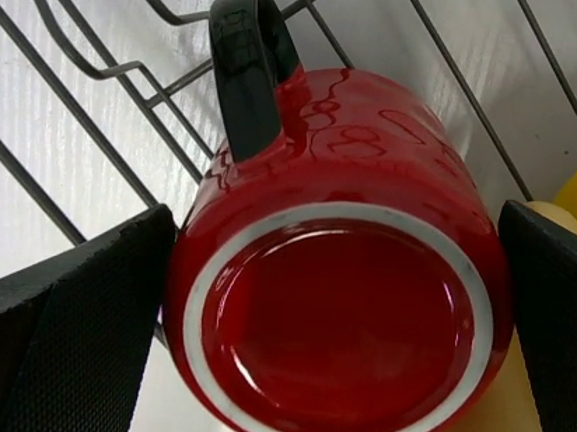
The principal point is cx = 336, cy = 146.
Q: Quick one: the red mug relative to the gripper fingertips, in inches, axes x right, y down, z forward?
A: (0.1, 0.6, -1.2)
